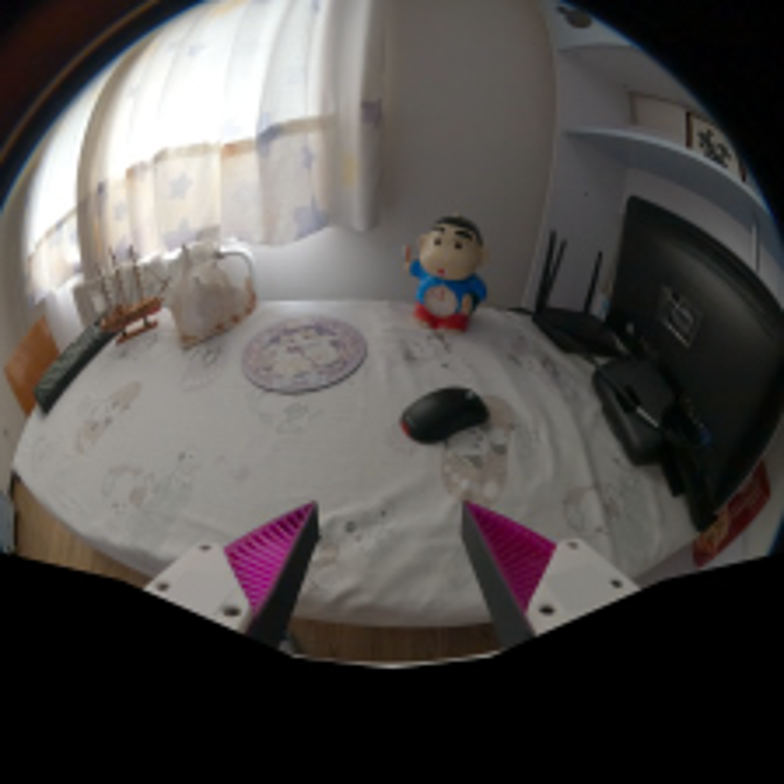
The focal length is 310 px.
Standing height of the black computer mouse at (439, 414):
32mm
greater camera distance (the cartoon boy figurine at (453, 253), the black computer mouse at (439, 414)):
the cartoon boy figurine
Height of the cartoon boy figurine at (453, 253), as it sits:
206mm
